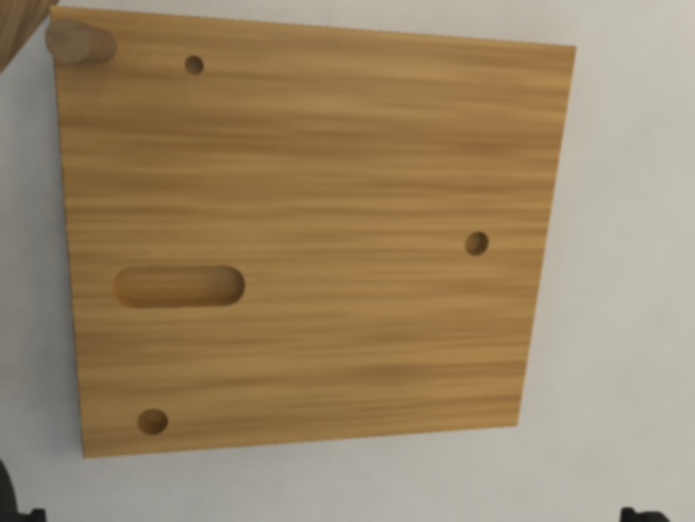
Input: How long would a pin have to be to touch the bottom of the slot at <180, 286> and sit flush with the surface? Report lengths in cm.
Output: 0.8 cm
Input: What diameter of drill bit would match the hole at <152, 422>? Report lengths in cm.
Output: 1.0 cm
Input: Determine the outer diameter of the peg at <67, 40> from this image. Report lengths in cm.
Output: 0.9 cm
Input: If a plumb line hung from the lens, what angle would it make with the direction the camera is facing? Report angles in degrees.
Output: 22 deg
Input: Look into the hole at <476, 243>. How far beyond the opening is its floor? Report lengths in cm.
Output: 0.7 cm
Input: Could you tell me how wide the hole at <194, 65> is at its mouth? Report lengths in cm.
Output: 0.5 cm
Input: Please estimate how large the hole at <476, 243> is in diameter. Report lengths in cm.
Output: 0.9 cm
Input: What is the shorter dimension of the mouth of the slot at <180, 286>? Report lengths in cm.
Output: 1.4 cm
